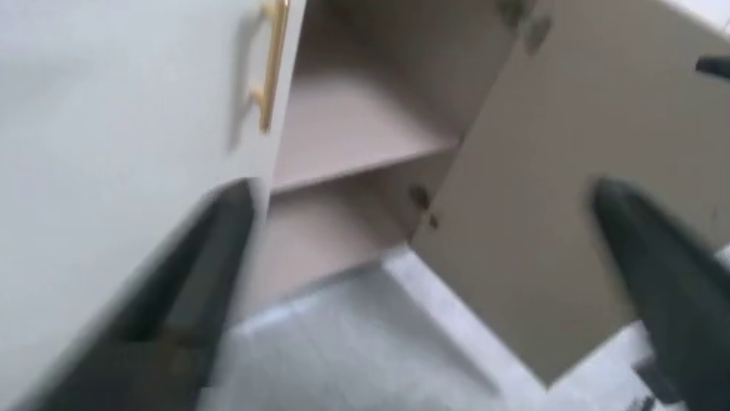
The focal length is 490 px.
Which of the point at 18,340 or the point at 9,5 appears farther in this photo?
the point at 18,340

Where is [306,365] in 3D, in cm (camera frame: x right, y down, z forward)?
(-11.0, 30.0, 91.0)

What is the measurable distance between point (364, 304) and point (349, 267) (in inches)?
4.65

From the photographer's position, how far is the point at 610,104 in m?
0.617

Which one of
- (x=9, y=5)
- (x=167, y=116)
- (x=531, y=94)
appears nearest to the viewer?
(x=9, y=5)

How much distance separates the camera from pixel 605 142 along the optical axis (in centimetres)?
64.2

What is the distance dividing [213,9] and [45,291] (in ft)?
1.153

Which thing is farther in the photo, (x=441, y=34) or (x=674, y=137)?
(x=441, y=34)

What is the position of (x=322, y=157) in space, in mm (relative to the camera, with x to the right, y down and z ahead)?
(-62, -72, 726)

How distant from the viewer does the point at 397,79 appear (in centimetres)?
94.1

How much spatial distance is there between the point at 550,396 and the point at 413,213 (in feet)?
1.694

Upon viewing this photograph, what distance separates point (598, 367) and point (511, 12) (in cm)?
88.7

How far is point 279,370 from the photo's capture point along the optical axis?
0.893 m

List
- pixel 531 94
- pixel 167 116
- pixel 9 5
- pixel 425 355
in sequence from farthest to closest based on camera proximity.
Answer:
pixel 425 355 > pixel 531 94 > pixel 167 116 > pixel 9 5

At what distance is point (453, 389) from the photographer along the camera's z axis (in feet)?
3.204

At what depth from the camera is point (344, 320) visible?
3.219 feet

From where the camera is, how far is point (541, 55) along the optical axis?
676 mm

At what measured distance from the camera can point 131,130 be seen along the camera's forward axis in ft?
1.456

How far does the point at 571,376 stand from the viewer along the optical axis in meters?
1.097

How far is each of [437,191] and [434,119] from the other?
0.134 meters

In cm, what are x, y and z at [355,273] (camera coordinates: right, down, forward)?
(-2.0, 14.6, 104.9)

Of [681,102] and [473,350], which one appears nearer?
[681,102]

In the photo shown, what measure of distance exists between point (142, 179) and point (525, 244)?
1.909 feet
